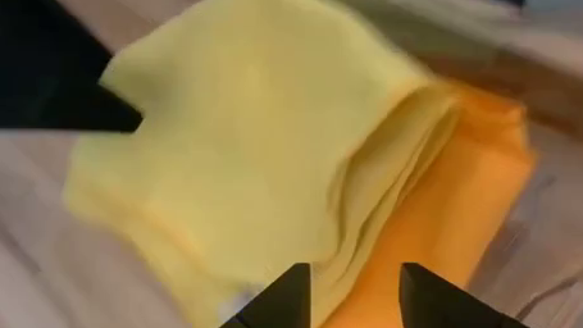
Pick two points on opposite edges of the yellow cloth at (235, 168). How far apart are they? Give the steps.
True size ≈ 15.2 cm
Edge pixels: (161, 280), (343, 7)
Apparent size = √((343 - 161)² + (280 - 7)²) = 328 px
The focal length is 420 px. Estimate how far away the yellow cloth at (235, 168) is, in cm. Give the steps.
Depth = focal length × true size / apparent size = 420 × 15.2 / 328 = 19.5 cm
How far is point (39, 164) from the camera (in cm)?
31.2
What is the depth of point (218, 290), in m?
0.189
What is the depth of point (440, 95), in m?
0.160
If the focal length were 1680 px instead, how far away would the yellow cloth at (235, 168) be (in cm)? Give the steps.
Depth = focal length × true size / apparent size = 1680 × 15.2 / 328 = 77.9 cm
